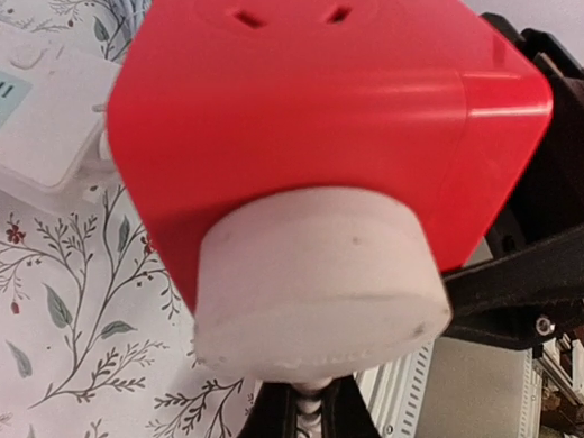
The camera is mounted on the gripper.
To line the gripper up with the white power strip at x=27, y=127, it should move 125mm to the left and 45mm up.
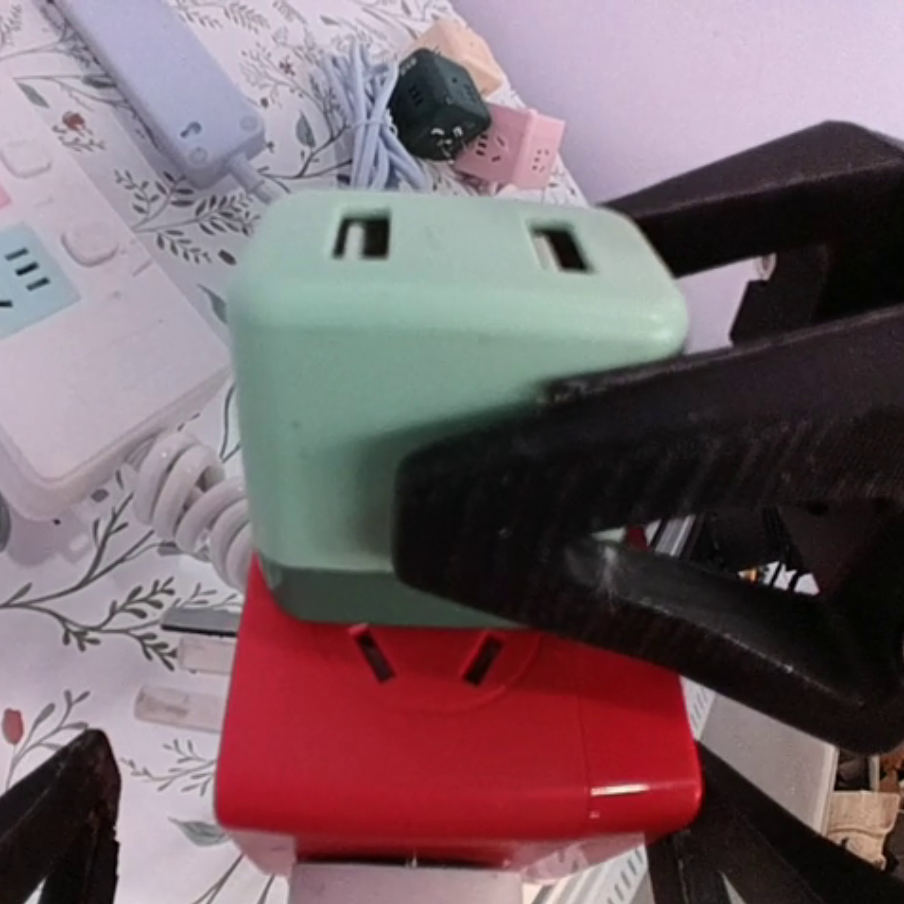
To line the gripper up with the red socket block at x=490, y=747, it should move 12mm to the right and 27mm up.
